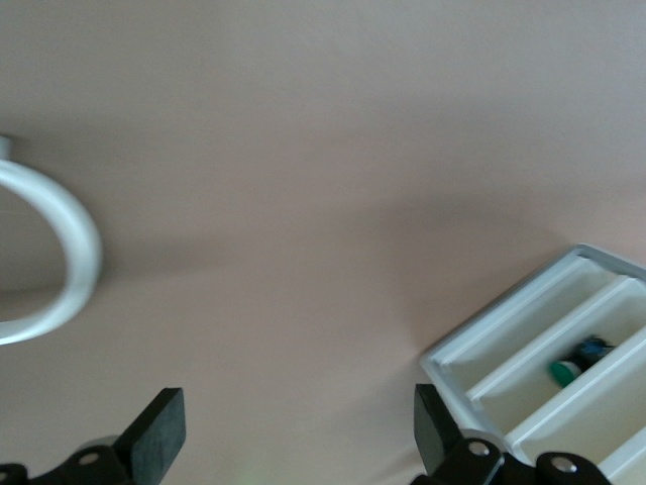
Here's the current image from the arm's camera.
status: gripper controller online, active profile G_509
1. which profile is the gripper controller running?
The active profile is G_509.
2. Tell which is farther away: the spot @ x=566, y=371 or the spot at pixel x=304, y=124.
spot @ x=566, y=371
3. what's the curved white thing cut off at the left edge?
part of a white ring
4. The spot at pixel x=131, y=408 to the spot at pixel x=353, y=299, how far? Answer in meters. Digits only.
0.272
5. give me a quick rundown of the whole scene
A plain, pale surface fills most of the view, with part of a white ring at the left edge. At the lower right is a white compartmented tray holding a small dark item with a green end. Two black gripper fingers reach in from the bottom.
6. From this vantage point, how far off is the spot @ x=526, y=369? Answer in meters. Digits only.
0.481
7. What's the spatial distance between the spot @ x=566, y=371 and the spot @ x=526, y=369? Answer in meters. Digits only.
0.051
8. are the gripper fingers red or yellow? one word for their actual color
Black
